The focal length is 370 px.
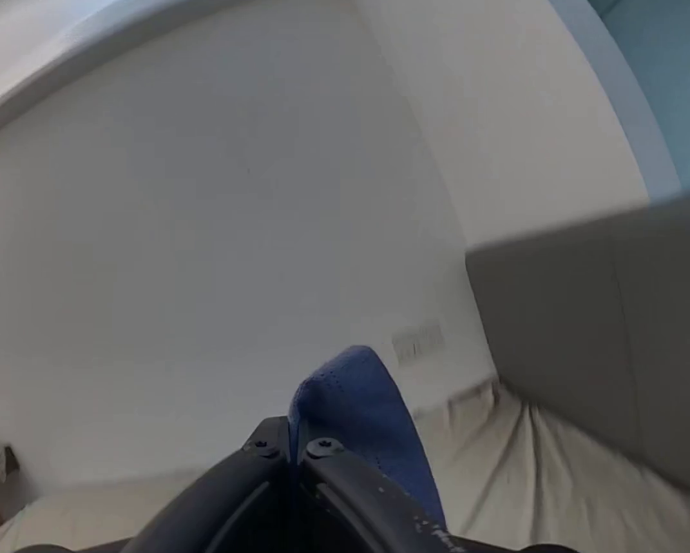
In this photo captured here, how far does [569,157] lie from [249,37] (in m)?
1.341

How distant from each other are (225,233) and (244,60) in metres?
0.740

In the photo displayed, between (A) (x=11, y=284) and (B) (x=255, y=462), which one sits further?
(A) (x=11, y=284)

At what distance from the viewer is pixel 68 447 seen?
3.990 ft

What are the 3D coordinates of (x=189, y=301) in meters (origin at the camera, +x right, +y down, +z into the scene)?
(-0.568, 0.094, 1.259)

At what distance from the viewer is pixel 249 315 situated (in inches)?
49.96

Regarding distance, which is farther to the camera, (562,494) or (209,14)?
(209,14)

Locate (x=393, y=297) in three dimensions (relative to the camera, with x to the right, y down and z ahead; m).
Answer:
(0.174, 0.076, 1.293)

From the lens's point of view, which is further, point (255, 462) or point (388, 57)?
point (388, 57)

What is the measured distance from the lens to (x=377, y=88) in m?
1.317

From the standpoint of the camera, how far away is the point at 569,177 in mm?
645

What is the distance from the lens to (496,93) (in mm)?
765

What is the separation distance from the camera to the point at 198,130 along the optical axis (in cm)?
127.9

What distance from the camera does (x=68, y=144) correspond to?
1249mm

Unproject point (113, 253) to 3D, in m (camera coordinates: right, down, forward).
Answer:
(-0.911, -0.087, 1.248)

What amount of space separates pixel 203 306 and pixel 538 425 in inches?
45.56

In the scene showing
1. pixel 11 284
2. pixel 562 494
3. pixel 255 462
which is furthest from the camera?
pixel 11 284

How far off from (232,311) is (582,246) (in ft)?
3.595

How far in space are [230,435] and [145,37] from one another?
1.773 meters

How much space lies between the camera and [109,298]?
1.242 m

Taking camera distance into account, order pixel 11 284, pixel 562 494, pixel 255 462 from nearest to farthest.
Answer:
1. pixel 255 462
2. pixel 562 494
3. pixel 11 284

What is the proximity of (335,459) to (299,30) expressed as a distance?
1651 millimetres

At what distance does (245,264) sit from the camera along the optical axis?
1.273 m
